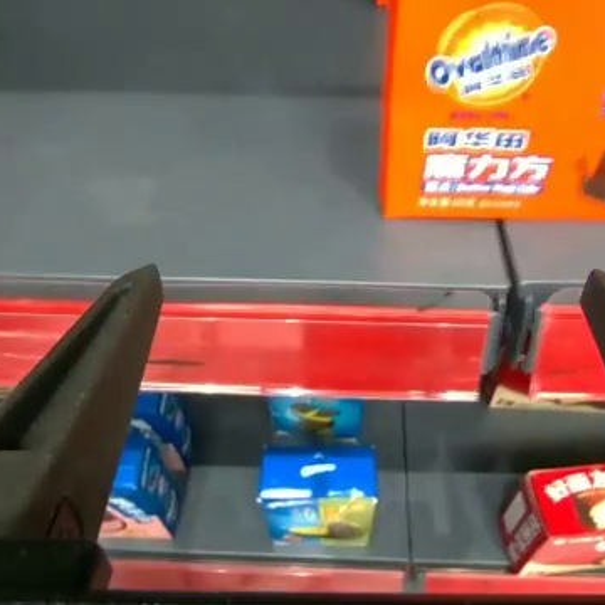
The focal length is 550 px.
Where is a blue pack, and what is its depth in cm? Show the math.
Position in the image: (318, 479)
Opposite edges: (259, 495), (377, 495)
Apparent size = 377 - 259 = 118 px
Real size ≈ 9.9 cm
Depth = focal length · real size / apparent size = 550 · 9.9 / 118 = 46.1 cm
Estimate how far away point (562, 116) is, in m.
0.198
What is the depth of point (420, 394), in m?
0.231
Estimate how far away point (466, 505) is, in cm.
57.2
